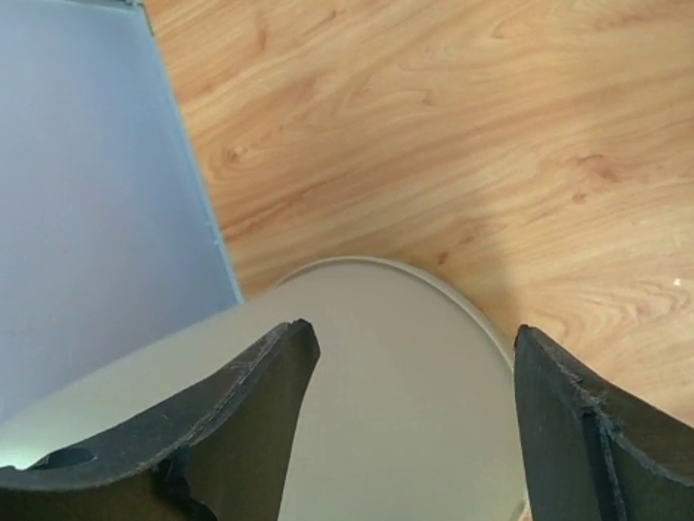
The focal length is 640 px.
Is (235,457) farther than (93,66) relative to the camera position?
No

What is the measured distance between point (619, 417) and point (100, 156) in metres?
0.477

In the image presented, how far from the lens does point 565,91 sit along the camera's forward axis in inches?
13.61

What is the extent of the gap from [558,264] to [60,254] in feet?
1.091

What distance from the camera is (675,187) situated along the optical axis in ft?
1.066

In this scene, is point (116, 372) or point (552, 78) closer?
point (116, 372)

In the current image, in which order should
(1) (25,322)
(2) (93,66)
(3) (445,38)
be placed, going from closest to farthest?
(3) (445,38) → (1) (25,322) → (2) (93,66)

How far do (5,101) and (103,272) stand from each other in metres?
0.131

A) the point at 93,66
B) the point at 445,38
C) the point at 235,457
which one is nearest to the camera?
the point at 235,457

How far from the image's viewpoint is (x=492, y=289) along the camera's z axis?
0.395 m

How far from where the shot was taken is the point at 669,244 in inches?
13.08

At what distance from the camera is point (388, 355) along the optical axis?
33.2 centimetres

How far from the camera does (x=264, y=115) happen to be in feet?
1.517

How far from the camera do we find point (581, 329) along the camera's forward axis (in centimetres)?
36.9

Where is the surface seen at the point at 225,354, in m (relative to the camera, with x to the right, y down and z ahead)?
(-0.056, 0.044, 0.304)

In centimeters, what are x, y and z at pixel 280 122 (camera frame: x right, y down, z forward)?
(-4.5, -9.8, 45.6)

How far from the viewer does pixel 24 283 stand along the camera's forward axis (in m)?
0.432

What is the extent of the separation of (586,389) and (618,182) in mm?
275

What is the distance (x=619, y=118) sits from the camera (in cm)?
33.3

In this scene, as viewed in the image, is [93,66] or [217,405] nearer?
[217,405]

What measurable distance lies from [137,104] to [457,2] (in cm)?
28.6

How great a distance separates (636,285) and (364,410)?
0.571ft

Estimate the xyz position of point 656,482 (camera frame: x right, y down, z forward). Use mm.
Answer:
(32, 23, 63)
